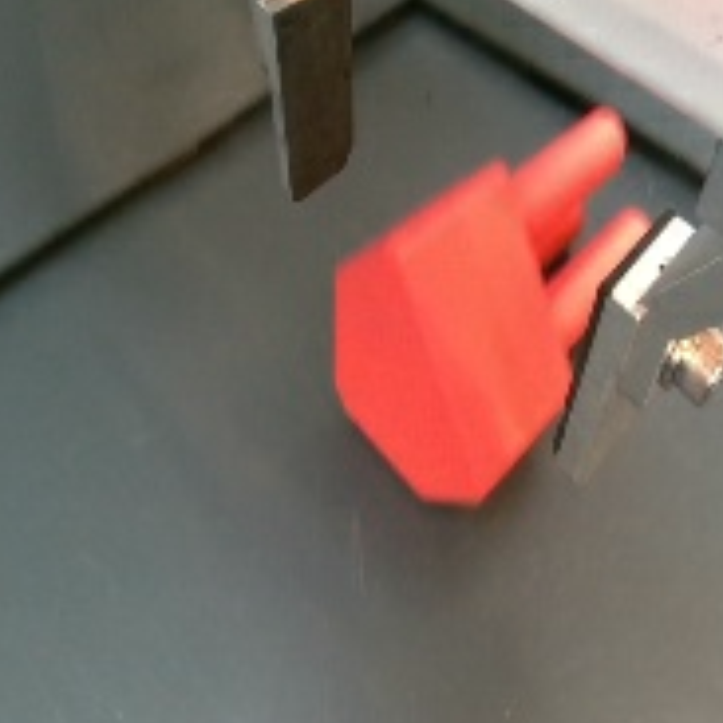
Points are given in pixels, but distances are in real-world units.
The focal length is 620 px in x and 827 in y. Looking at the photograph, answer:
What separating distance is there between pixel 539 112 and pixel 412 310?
16.0cm

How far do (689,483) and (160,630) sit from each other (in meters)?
0.150

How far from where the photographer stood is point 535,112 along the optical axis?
10.62 inches

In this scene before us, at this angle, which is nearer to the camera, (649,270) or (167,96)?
(649,270)

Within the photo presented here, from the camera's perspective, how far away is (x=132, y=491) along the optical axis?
0.176 meters

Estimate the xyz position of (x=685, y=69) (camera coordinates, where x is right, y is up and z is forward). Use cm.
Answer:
(3.5, 2.3, 6.5)

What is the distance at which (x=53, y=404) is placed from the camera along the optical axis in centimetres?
19.2

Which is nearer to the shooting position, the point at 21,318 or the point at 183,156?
the point at 21,318

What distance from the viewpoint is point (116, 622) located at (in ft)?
0.514

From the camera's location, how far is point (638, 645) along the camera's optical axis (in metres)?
0.151

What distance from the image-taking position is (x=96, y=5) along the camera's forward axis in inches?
8.89

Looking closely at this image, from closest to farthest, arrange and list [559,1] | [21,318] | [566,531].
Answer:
[559,1] < [566,531] < [21,318]

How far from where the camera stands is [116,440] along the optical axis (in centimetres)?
18.5

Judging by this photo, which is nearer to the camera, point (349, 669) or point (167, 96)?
point (349, 669)

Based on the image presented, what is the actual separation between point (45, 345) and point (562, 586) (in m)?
0.168

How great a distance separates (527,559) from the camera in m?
0.164

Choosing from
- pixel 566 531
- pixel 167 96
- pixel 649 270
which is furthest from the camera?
pixel 167 96

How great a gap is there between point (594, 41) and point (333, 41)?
94mm

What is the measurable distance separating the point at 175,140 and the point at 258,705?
16.3 centimetres

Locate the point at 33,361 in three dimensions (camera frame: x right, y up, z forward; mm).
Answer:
(-103, 0, 200)

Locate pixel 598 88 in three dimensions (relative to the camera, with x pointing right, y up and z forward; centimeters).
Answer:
(9.9, 8.5, 25.8)

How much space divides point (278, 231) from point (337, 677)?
0.416 feet

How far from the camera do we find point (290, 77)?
15.1 centimetres
